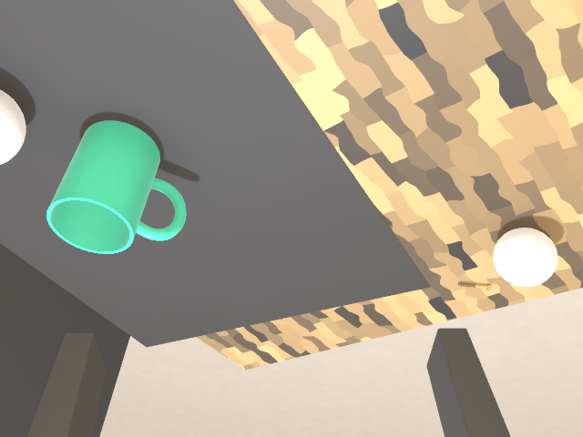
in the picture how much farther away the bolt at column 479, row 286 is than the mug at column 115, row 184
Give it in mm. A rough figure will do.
162 millimeters
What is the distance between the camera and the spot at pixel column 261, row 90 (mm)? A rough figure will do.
449 millimeters
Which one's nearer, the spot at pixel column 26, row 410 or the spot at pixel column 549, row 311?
The spot at pixel column 26, row 410
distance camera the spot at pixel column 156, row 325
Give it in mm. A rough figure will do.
752 millimeters
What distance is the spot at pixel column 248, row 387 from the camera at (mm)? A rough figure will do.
2614 millimeters
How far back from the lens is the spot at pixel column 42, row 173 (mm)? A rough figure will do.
546 millimeters
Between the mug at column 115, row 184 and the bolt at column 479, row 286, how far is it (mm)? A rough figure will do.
379 millimeters
